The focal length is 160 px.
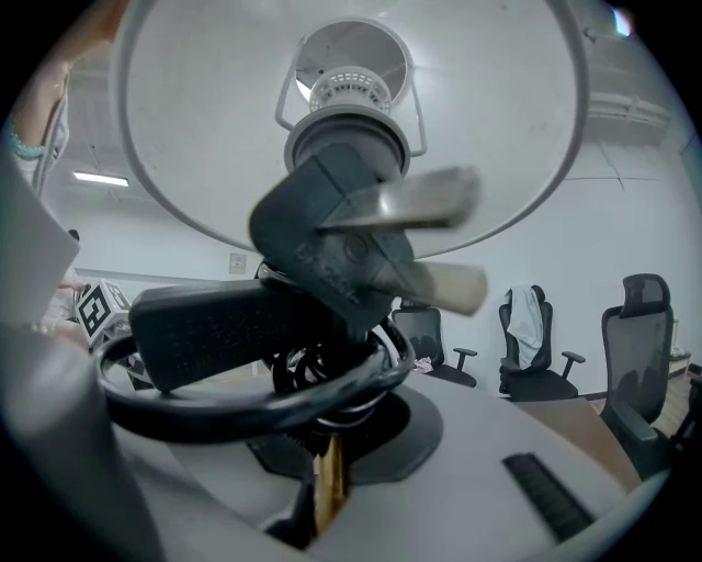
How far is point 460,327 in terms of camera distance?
1.41 m

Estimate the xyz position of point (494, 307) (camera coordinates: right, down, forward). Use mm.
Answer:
(1291, 256, 1229)

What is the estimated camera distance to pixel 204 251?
3275 millimetres

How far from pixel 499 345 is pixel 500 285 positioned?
0.54 meters

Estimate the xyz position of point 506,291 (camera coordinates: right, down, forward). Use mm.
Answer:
(1379, 105, 1168)

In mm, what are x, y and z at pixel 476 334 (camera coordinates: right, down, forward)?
(1166, 511, 1301)

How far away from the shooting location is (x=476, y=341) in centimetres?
129.0

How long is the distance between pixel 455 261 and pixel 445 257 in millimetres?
113

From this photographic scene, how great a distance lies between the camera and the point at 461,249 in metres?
1.47

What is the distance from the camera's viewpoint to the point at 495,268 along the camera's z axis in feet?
4.11

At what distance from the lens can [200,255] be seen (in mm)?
3184

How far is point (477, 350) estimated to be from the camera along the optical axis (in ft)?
4.16

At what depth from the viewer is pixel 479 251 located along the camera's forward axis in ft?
4.45

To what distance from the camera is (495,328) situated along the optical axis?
1.20m
